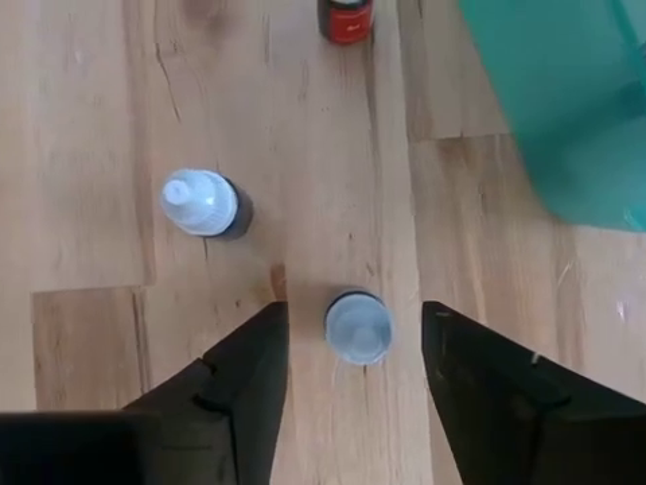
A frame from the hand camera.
1. Based on this photo, what's the distance between the pale blue cap at x=358, y=329 and the white cap at x=203, y=205? A rough figure will do. Say it as you would aloud.
Forty-eight millimetres.
2. How far apart are the spot at pixel x=553, y=116 and the spot at pixel x=526, y=364 in real space, point to point? A rough figure will do. Say it as you would aloud.
Seventy-nine millimetres.
3. Distance of the white cap at x=203, y=205 from the lens? A rough figure will do. Say it as you would aloud.
One hundred seven millimetres.
4. In this photo, does the spot at pixel x=645, y=365 lie less than 100 millimetres from the point the shot was taken from?
No.
